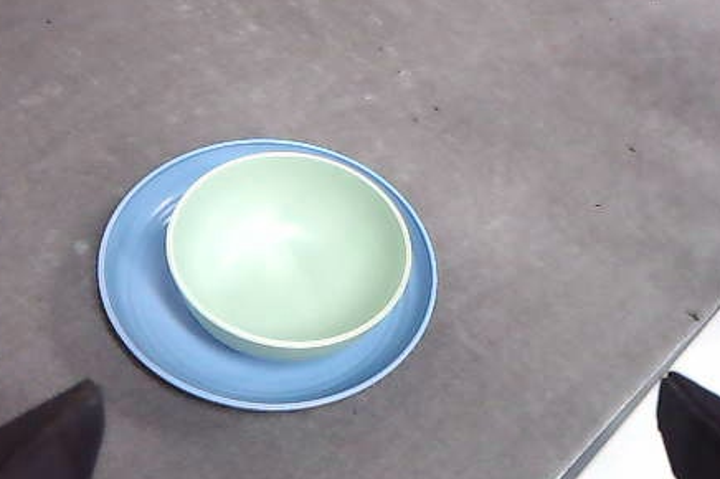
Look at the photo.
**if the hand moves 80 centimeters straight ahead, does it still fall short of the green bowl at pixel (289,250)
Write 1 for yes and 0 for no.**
0

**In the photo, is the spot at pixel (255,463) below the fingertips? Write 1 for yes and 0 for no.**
1

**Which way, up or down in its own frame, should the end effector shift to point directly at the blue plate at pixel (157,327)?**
down

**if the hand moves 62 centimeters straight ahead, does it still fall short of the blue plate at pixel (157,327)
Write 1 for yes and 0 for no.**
0

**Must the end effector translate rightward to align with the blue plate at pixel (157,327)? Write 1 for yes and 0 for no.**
0

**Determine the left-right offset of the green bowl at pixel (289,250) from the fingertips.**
left 6.1 centimeters

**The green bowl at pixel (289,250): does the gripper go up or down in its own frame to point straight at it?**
down

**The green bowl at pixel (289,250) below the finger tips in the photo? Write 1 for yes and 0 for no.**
0

